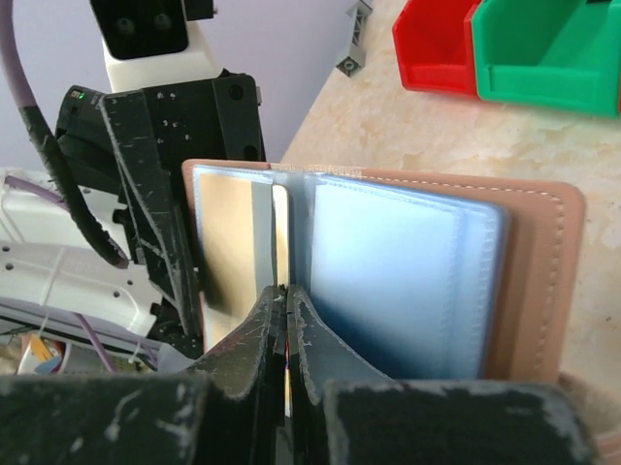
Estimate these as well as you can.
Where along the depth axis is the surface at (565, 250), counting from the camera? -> 8.5 cm, roughly.
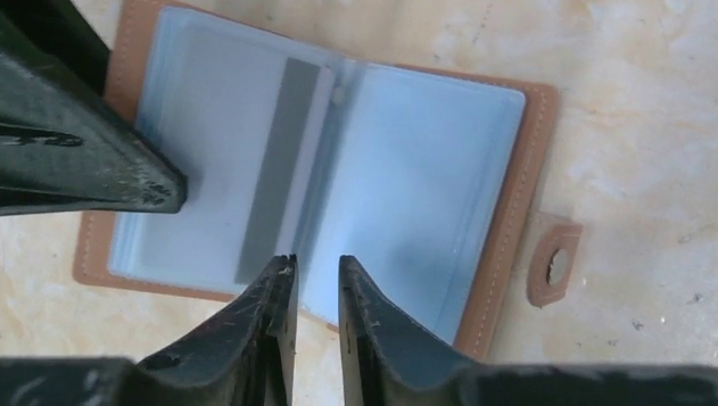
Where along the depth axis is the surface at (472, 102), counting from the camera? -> 16.6 cm, roughly.
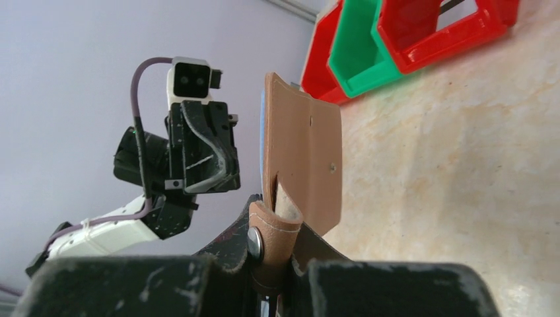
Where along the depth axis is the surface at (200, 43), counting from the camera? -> 83.0 cm, roughly.
